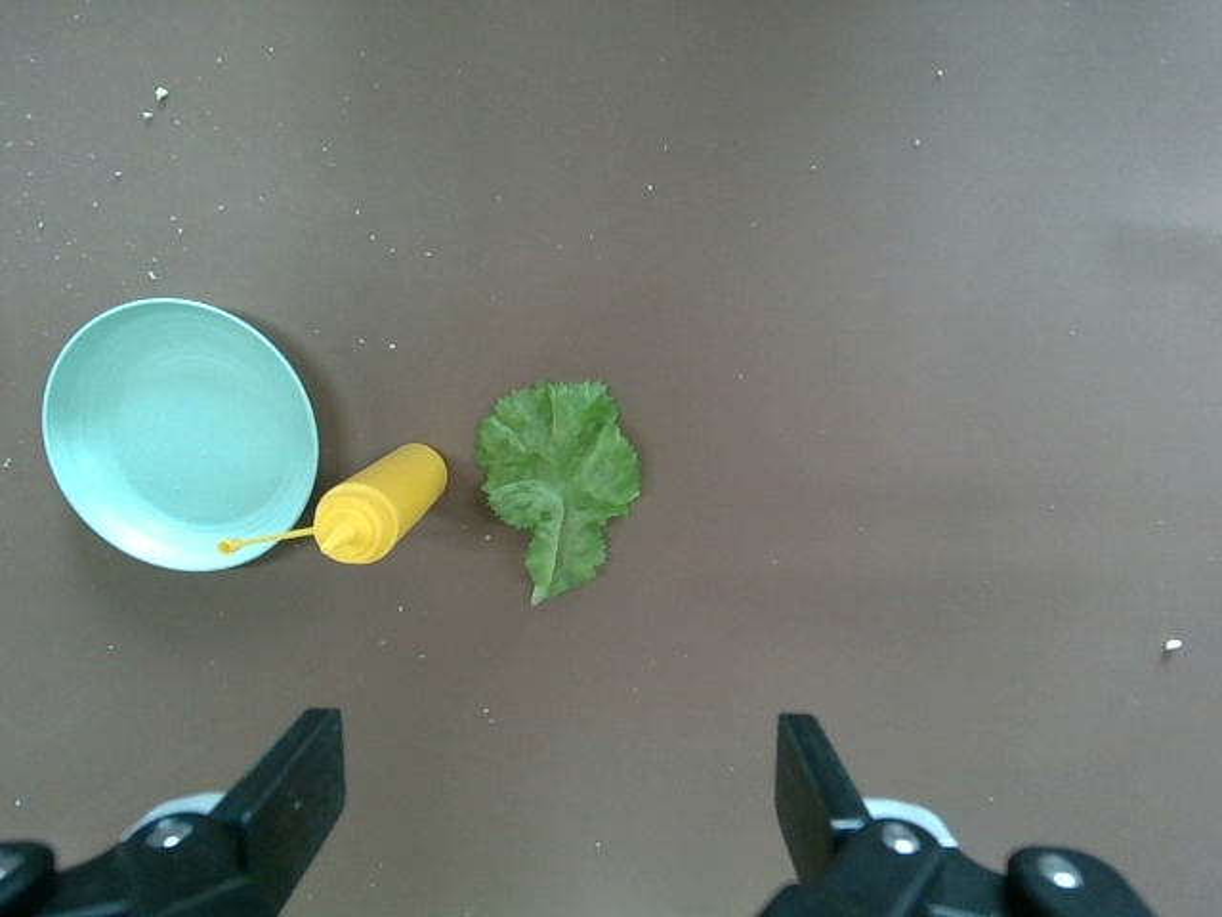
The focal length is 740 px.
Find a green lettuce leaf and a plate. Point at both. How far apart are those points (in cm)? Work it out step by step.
Green lettuce leaf: at (554, 453), depth ~ 54.1 cm
Plate: at (180, 434), depth ~ 54.7 cm
Difference across the image ~ 28.0 cm
Depth difference = 54.7 - 54.1 = 0.6 cm
Total distance = sqrt(difference across the image**2 + depth difference**2) = sqrt(28.0**2 + 0.6**2) = 28.0 cm
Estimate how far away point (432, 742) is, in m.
0.60
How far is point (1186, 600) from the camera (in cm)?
57.0
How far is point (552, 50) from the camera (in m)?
0.50
